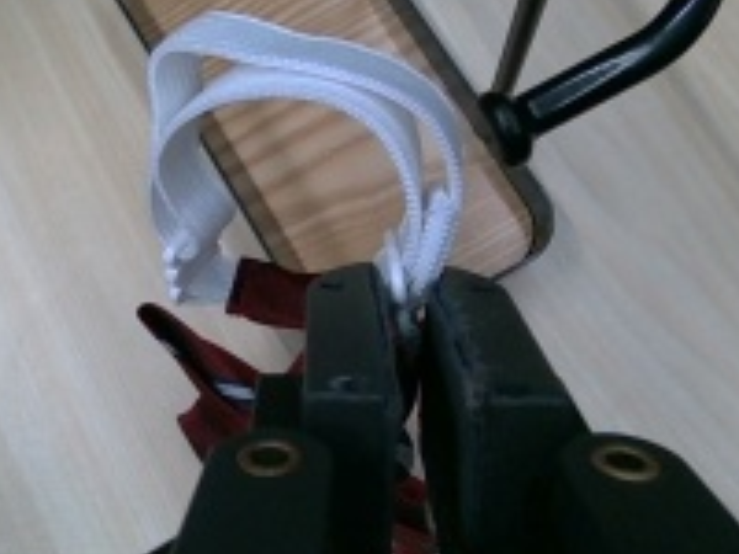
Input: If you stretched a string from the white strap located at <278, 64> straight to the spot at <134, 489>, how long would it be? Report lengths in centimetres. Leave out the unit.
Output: 23.8
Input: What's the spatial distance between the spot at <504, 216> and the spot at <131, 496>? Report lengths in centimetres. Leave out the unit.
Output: 17.8
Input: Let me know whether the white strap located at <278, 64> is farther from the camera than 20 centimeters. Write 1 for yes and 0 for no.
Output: 0
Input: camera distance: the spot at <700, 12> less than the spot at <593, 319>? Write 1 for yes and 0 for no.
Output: 1
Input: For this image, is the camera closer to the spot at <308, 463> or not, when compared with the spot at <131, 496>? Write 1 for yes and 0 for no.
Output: 1
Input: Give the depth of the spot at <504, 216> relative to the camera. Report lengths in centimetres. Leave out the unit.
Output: 31.4
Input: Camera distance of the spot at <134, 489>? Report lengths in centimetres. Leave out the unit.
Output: 30.1
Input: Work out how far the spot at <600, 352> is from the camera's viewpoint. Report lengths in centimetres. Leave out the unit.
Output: 31.8
